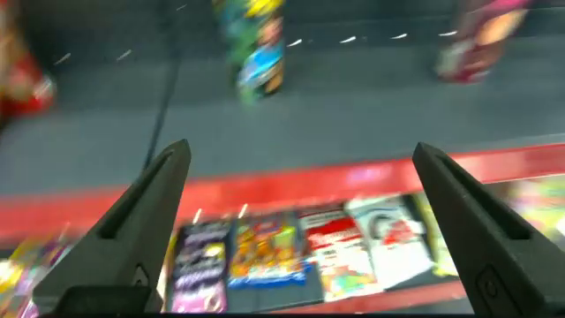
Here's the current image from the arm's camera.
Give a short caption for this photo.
Gripper facing shelves of colourful packets

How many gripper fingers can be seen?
There are two gripper fingers in view.

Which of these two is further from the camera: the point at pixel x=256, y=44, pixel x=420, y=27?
pixel x=420, y=27

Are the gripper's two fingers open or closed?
Open

